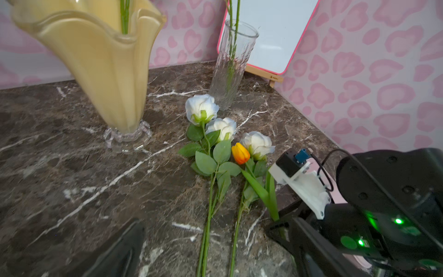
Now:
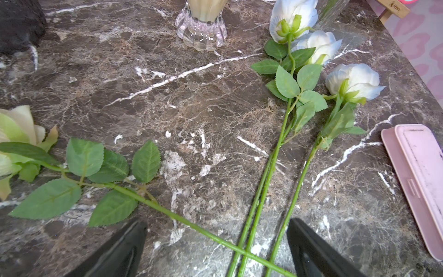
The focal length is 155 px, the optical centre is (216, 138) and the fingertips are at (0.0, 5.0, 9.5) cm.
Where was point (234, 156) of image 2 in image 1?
[170, 245]
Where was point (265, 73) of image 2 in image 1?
[189, 156]
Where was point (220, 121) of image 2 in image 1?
[154, 214]
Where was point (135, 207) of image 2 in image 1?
out of view
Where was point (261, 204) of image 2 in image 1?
out of view
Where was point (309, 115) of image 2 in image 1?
[227, 183]
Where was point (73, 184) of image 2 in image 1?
out of view
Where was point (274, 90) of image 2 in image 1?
[197, 170]
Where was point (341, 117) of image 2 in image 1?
[257, 172]
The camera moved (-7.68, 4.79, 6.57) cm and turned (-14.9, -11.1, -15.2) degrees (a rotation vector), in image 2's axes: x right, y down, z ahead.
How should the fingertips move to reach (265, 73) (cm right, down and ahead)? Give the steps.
Match in image 1: (189, 156)
Lens distortion: small
Corrected for the turn = (189, 156) rotated by (14.9, 11.1, 15.2) degrees = (221, 112)
Parallax in x = 221 - 265 = -44 px
Pixels from centre = 221 - 216 = 5 px
Depth = (focal length * move right - pixels from centre * move ahead) / parallax = (155 * (-7.68) - 5 * 6.57) / (-44) = (-1190.4 - 32.85) / (-44) = -1223.25 / (-44) = 27.8 cm
Right of the camera ≈ 8.8 cm
Down from the camera ≈ -10.8 cm
From the fingertips = (right, down, depth) - fingertips = (8.8, -10.8, 27.8) - (0.0, 5.0, 9.5) = (8.8, -15.8, 18.3) cm
Between the fingers? no
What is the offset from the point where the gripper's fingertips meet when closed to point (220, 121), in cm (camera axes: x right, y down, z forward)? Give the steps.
Match in image 1: (154, 214)
Lens distortion: small
Corrected for the turn = (154, 214) rotated by (14.9, 11.1, 15.2) degrees = (179, 154)
Parallax in x = 179 - 220 = -41 px
Pixels from centre = 179 - 216 = -37 px
Depth = (focal length * move right - pixels from centre * move ahead) / parallax = (155 * (-7.68) - (-37) * 6.57) / (-41) = (-1190.4 - (-243.09)) / (-41) = -947.31 / (-41) = 23.1 cm
Right of the camera ≈ 0.6 cm
Down from the camera ≈ -2.3 cm
From the fingertips = (right, down, depth) - fingertips = (0.6, -2.3, 23.1) - (0.0, 5.0, 9.5) = (0.6, -7.3, 13.6) cm
Between the fingers? no
